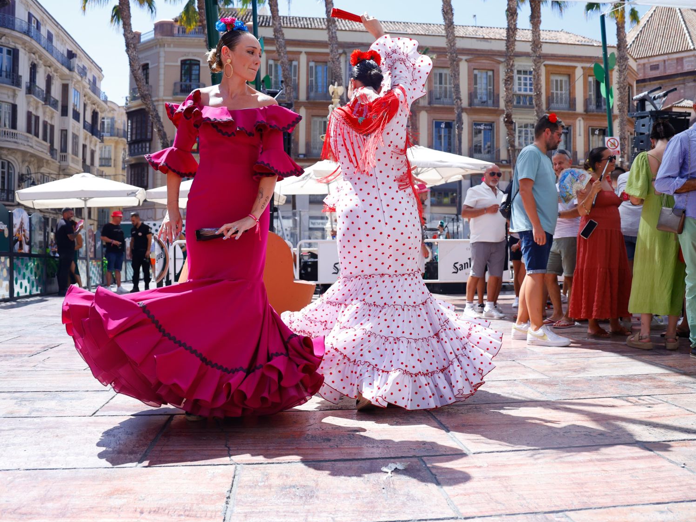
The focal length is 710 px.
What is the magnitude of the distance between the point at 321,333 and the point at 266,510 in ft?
5.49

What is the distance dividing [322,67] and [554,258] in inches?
1368

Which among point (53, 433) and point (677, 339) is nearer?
point (53, 433)

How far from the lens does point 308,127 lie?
40.1 metres

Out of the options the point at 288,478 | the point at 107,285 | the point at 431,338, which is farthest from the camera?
the point at 107,285

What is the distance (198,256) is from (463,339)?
4.68ft

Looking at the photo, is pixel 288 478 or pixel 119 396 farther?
pixel 119 396

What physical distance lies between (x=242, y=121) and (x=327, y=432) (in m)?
1.43

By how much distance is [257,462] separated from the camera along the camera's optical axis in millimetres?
2611

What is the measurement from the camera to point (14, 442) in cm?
288

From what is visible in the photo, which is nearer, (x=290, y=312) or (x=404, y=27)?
(x=290, y=312)

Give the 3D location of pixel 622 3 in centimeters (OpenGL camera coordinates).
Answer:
(249, 233, -647)

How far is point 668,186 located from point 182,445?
3.84 metres

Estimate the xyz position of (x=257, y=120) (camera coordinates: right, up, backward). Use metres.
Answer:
(-0.41, 0.64, -3.25)

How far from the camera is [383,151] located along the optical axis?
3.74 m

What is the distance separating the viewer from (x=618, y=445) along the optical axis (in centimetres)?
280

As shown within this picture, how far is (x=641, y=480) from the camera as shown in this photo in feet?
7.81

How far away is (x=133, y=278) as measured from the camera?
13875 mm

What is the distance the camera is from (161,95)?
42485 mm

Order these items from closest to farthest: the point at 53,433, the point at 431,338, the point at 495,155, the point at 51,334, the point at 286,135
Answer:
the point at 53,433
the point at 431,338
the point at 286,135
the point at 51,334
the point at 495,155

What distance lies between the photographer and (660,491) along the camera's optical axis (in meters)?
2.27

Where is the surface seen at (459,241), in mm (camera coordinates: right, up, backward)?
(2005, 350, -12871)

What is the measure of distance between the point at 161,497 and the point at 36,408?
5.35 ft
